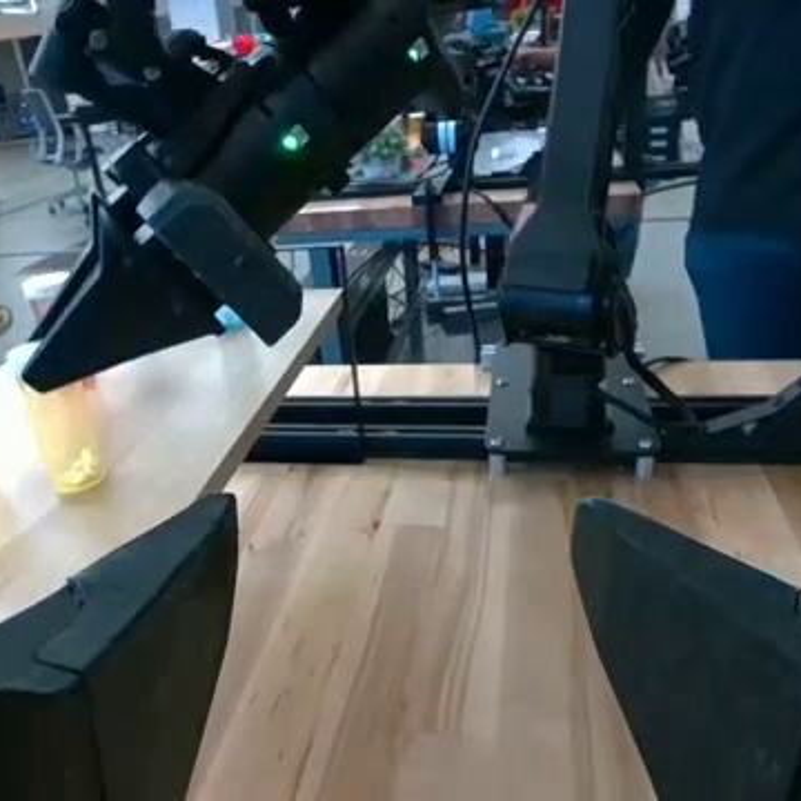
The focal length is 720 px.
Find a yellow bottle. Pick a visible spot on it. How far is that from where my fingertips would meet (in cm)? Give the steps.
Where the fingertips would meet: at (420, 532), depth ≈ 11.0 cm
Yellow bottle: at (65, 408), depth ≈ 28.7 cm
Forward = object depth - fingertip depth = 28.7 - 11.0 = 17.7 cm
Right of the fingertips ≈ -12.5 cm
Down from the fingertips ≈ -1.8 cm
Total distance = √(forward² + right² + down²) = √(17.7² + (-12.5)² + (-1.8)²) = 21.7 cm
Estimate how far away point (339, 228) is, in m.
1.536
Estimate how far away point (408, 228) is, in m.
1.498
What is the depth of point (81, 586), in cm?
7.3
